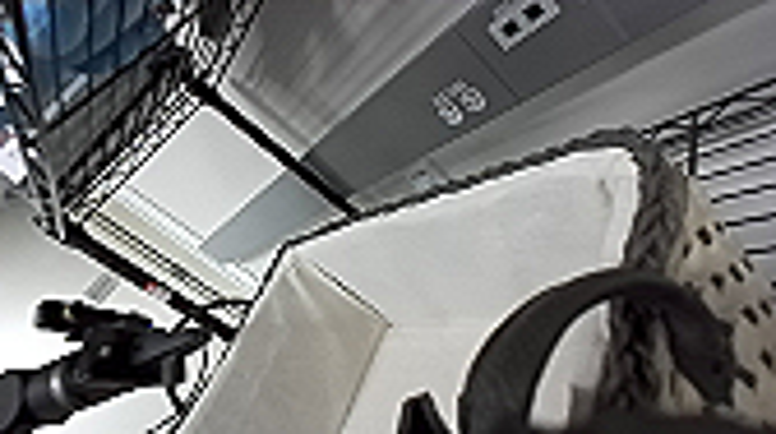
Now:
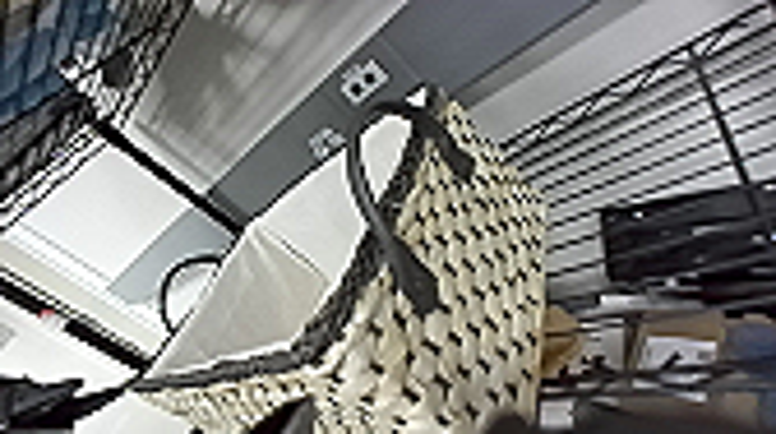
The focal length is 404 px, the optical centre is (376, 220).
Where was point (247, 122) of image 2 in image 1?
[354, 76]
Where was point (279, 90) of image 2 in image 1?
[397, 35]
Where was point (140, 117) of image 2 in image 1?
[236, 73]
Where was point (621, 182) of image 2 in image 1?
out of view
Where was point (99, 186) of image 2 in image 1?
[194, 149]
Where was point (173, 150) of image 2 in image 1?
[268, 109]
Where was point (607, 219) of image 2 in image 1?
out of view
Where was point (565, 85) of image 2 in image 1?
out of view
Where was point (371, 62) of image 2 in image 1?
out of view
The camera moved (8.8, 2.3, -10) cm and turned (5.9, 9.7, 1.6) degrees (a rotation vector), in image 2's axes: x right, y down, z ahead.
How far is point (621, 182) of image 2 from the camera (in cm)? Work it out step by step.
In image 1: out of view, so can't triangulate
Depth ~ 59.8 cm
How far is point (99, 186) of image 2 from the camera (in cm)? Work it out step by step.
In image 1: (194, 149)
Lens distortion: small
Without the rotation = (194, 149) rotated by (-5.9, -9.7, -1.6) degrees = (106, 193)
Parallax in x = 106 - 99 = 7 px, too small to triangulate
Depth ~ 101.4 cm
